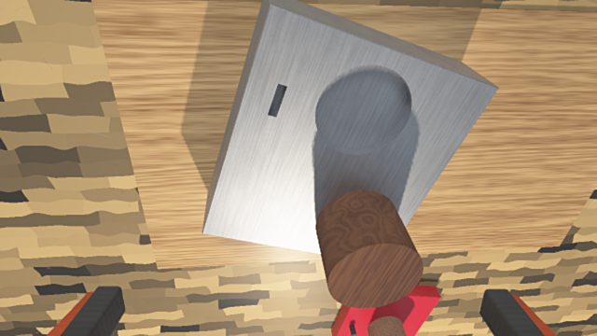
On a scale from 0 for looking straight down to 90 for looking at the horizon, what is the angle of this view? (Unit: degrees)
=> 35
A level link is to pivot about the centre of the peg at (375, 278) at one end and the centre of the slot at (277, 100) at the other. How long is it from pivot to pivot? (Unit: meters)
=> 0.099
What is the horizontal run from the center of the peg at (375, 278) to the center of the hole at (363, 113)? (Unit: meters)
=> 0.078
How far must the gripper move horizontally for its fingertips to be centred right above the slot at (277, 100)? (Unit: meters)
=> 0.017
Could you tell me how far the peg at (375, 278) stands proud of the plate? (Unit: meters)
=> 0.044
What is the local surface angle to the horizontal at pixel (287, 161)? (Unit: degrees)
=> 0
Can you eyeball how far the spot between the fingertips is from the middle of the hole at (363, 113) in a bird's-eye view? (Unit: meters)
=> 0.045
